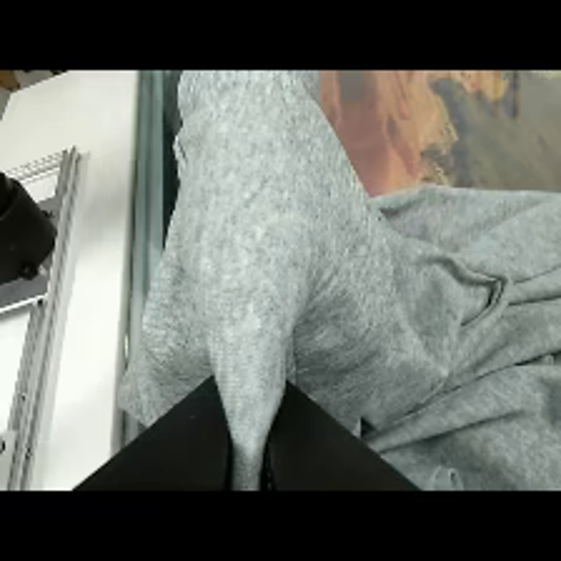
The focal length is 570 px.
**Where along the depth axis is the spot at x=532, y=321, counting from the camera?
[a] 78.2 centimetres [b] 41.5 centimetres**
[b] 41.5 centimetres

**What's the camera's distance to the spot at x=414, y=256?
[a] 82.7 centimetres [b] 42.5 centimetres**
[b] 42.5 centimetres

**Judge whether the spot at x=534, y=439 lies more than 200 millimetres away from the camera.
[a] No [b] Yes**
[b] Yes

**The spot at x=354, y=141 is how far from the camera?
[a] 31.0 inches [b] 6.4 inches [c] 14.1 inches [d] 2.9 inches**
[a] 31.0 inches

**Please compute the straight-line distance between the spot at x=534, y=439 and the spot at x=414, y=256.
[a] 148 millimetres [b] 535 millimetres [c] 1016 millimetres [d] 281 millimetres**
[a] 148 millimetres

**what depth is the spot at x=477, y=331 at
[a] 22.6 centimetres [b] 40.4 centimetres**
[b] 40.4 centimetres

